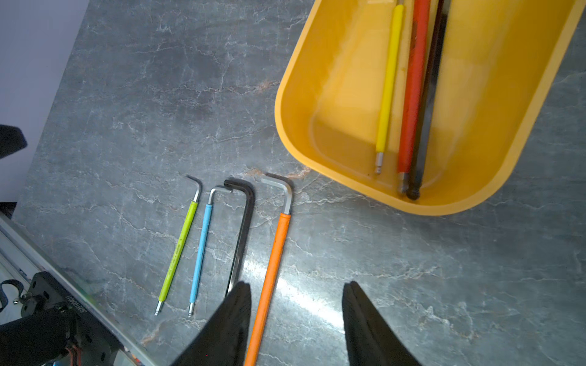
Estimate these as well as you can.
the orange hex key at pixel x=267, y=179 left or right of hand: left
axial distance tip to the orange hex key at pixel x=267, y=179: 0.14m
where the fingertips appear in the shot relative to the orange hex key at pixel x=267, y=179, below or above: below
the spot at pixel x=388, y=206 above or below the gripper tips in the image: above
